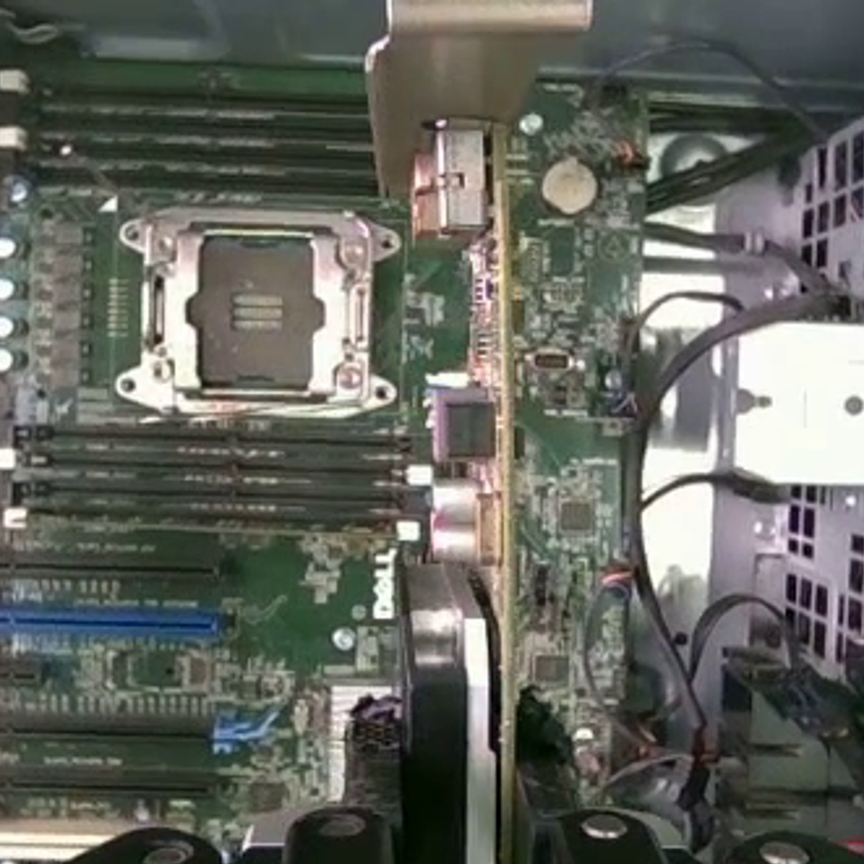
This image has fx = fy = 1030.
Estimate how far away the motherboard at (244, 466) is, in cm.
38.4
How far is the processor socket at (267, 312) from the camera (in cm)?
37.7
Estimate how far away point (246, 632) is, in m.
0.385
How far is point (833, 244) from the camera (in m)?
0.367
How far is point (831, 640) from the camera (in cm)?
36.0
